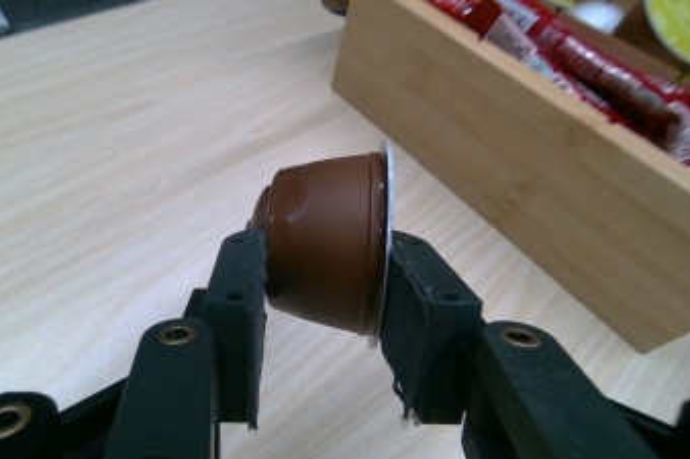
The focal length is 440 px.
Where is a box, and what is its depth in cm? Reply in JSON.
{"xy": [588, 198], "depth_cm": 19.4}
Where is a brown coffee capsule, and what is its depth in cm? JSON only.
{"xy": [323, 209], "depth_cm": 10.5}
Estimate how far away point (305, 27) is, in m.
0.35
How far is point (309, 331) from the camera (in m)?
0.20
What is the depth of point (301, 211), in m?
0.11
